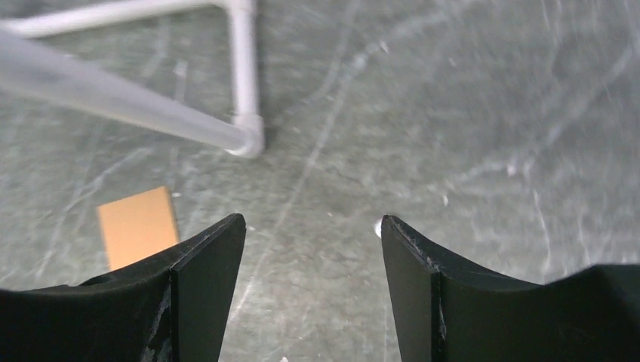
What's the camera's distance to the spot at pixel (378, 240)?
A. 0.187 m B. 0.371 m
B. 0.371 m
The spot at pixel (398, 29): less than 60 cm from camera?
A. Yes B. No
A. Yes
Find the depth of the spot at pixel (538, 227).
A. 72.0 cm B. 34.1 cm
B. 34.1 cm
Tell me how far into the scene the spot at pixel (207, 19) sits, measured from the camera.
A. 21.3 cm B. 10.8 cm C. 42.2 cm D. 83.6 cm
C. 42.2 cm
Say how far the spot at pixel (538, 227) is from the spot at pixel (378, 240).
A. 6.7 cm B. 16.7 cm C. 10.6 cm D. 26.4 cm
B. 16.7 cm
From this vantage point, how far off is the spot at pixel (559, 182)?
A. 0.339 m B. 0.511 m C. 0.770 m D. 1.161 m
A. 0.339 m
